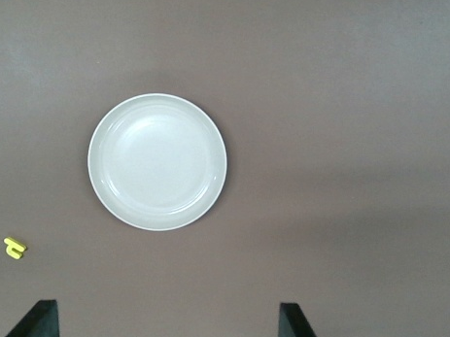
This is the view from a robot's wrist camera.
**Question:** the beige plate broader than 10 cm
(Use "None" if it's out of view.)
**Answer:** Yep.

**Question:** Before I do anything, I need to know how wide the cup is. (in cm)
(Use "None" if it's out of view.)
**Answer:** None

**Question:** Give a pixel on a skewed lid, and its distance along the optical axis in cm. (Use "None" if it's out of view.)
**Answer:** None

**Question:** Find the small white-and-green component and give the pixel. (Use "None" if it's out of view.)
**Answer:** None

